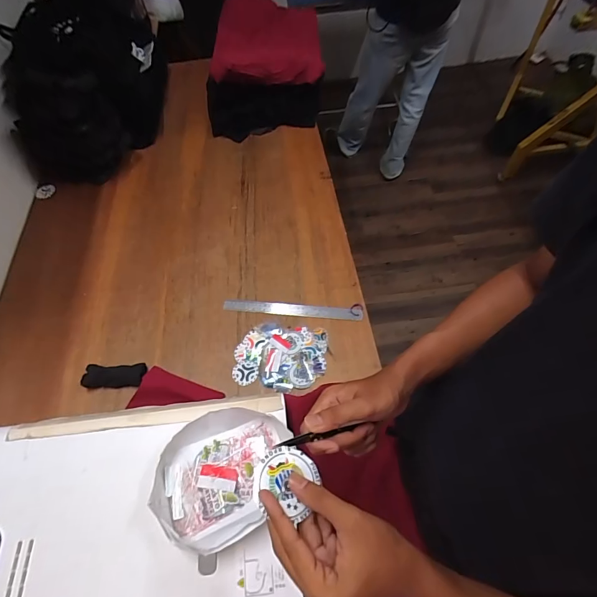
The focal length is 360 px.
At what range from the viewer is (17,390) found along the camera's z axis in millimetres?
786

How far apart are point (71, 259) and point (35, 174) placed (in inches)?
15.25

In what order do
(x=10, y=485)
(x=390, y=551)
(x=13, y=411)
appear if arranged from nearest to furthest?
(x=390, y=551)
(x=10, y=485)
(x=13, y=411)

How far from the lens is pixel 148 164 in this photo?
1125 millimetres

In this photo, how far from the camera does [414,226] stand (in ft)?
6.515

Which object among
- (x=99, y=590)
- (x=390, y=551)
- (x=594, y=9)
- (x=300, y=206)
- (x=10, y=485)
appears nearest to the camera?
(x=390, y=551)

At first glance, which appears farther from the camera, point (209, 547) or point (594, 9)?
point (594, 9)

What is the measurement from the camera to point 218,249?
93.6cm

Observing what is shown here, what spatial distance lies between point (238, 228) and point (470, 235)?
1.482m

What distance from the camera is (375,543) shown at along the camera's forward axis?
300 mm

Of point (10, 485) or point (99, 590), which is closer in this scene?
point (99, 590)

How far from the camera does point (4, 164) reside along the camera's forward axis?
1.074m

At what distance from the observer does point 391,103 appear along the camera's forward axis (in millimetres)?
2304

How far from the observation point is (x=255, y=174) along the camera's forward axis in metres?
1.081

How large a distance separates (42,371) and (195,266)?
1.339ft

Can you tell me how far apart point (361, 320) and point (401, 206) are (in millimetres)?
1414

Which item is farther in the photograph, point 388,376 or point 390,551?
point 388,376

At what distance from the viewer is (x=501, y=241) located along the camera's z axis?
192.9 centimetres

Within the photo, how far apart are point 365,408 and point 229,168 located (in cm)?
101.1

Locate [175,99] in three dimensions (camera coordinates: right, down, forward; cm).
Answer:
(-40.8, -66.3, 120.3)

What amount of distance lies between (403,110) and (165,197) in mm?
1446

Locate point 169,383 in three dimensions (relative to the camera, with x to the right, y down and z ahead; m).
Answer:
(-0.269, 0.178, 0.759)

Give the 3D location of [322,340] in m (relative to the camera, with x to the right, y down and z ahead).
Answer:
(0.053, 0.093, 0.805)
